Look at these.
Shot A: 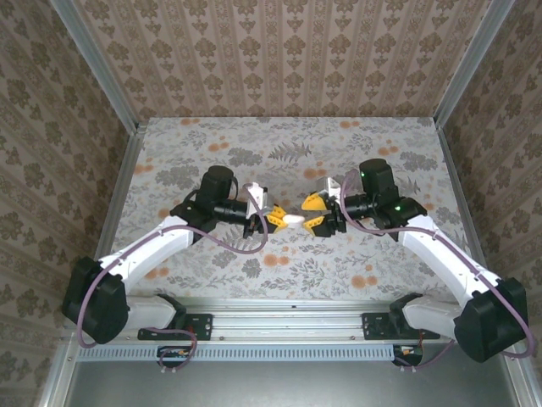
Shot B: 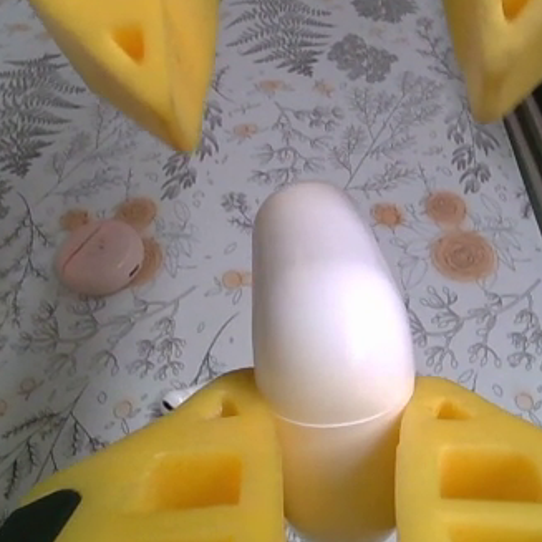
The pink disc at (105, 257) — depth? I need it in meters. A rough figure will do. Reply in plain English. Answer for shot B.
From the lens, the pink disc at (105, 257) is about 0.37 m away.
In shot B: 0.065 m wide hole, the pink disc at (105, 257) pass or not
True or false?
true
